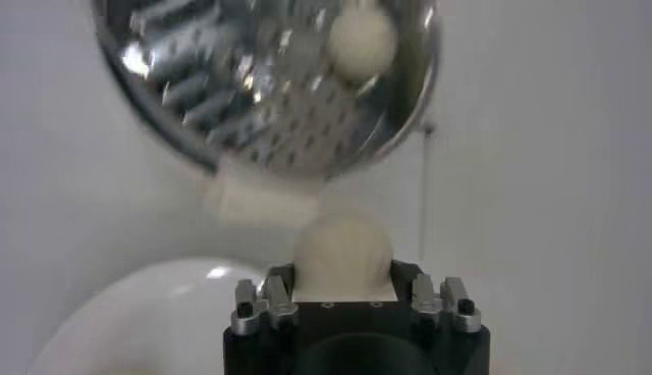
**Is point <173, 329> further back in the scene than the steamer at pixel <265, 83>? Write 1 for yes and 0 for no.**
1

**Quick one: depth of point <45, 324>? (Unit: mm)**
350 millimeters

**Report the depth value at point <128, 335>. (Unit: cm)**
37.3 centimeters

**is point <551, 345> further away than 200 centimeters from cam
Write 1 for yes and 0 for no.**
0

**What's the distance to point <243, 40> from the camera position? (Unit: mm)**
316 millimeters

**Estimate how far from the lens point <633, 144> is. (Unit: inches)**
31.7 inches

